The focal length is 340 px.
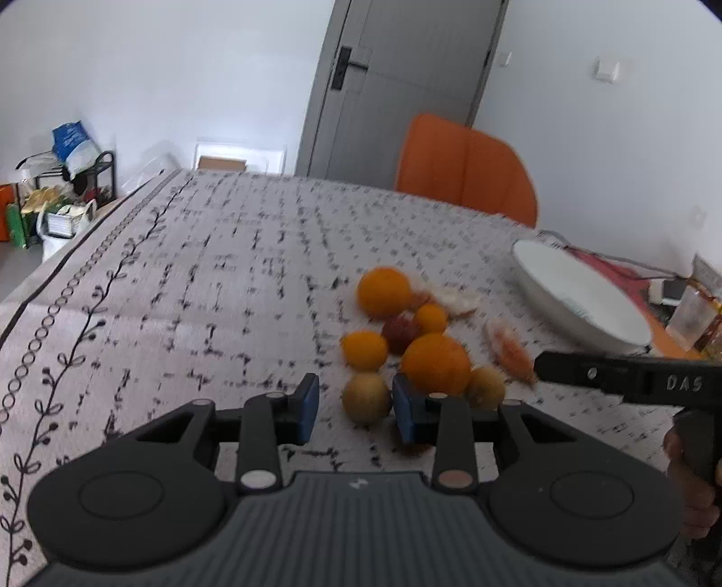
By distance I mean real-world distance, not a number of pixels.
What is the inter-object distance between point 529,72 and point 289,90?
1151mm

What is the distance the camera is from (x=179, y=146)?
1.388m

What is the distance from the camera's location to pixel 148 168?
4.099 feet

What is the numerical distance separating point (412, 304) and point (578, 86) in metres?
1.329

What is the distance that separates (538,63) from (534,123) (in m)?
0.321

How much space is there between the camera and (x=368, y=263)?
0.979 ft

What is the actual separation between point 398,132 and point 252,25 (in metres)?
0.945

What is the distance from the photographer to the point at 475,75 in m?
1.438

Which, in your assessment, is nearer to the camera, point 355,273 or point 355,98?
point 355,273

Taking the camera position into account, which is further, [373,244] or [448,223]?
[448,223]

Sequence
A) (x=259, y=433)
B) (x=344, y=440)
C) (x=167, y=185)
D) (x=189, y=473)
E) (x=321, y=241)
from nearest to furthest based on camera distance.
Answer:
(x=189, y=473)
(x=259, y=433)
(x=344, y=440)
(x=321, y=241)
(x=167, y=185)

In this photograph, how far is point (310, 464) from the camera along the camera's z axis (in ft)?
0.457

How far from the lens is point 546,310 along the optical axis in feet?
0.953

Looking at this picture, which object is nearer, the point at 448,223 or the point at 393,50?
the point at 448,223

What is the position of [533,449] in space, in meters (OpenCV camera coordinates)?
(0.041, 0.034, 0.065)

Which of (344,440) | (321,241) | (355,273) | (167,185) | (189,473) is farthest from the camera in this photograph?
(167,185)

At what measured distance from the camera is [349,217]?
0.384m

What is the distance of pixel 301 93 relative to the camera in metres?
1.381

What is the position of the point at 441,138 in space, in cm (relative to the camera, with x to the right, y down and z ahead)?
(20.7, -40.7, 74.9)

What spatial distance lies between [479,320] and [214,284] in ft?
0.704

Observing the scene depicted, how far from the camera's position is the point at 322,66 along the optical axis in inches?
51.39

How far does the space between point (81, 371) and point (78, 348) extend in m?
0.020

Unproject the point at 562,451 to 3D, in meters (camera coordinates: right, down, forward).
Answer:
(0.047, 0.035, 0.062)
